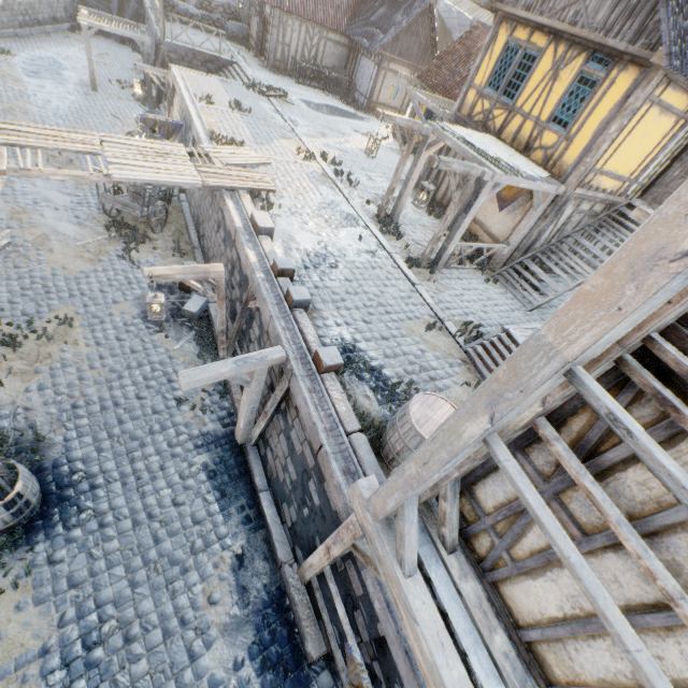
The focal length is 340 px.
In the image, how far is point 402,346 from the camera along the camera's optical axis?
7602mm

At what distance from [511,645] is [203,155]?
41.3 ft

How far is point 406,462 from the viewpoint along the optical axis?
10.5ft

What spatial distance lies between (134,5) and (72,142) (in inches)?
1131

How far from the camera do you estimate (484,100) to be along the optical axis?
11875 millimetres

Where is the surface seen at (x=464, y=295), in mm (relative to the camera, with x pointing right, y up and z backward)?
(3535, 1430, -10055)

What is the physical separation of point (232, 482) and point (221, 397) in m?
2.26

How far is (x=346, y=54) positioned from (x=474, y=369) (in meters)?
25.1

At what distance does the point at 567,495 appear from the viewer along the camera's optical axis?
292 centimetres

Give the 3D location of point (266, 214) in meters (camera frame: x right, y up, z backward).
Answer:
(-1.99, 3.31, -8.80)

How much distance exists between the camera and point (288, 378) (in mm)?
6395

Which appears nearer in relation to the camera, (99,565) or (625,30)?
(99,565)

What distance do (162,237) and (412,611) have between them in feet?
44.6

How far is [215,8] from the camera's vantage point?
923 inches

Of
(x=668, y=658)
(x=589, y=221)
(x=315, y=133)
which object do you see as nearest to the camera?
(x=668, y=658)

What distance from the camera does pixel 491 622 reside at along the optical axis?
348 centimetres

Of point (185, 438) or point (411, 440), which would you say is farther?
point (185, 438)

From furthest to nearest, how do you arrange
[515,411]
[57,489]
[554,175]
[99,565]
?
[554,175]
[57,489]
[99,565]
[515,411]

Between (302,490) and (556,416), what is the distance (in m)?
4.79

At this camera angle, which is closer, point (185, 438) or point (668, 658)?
point (668, 658)

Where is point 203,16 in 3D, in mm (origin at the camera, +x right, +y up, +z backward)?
(-9494, 22154, -23281)

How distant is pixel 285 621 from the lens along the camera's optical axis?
19.8 feet

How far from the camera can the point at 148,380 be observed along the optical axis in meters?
8.76
